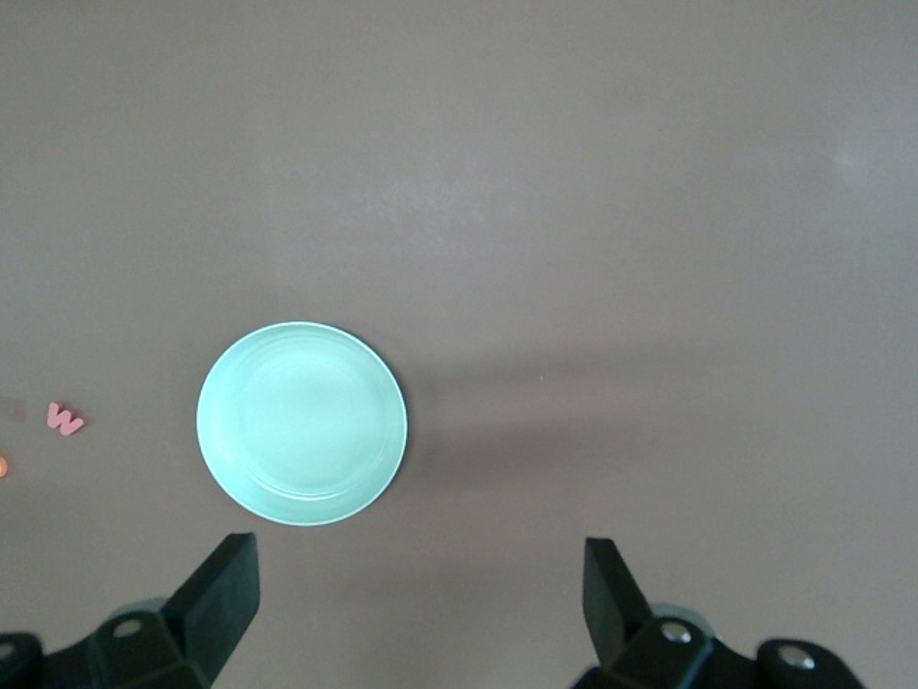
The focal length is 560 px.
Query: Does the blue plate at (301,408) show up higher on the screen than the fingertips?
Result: yes
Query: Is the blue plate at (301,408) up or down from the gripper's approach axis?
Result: down
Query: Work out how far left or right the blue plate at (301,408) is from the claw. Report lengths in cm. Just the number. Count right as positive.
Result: -14.3
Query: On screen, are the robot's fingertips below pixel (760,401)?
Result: yes
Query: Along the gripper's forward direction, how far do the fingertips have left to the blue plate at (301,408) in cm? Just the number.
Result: 37.8
